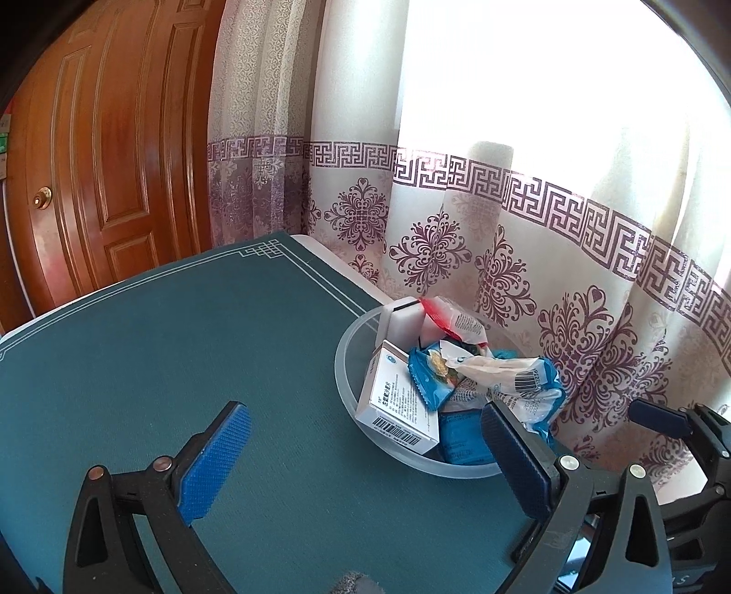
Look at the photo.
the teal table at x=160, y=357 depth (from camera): 25cm
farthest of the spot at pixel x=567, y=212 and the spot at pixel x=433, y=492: the spot at pixel x=567, y=212
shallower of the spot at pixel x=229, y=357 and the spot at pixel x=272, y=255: the spot at pixel x=229, y=357
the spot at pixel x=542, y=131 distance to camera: 21cm
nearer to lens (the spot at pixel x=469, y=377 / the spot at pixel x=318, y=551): the spot at pixel x=318, y=551
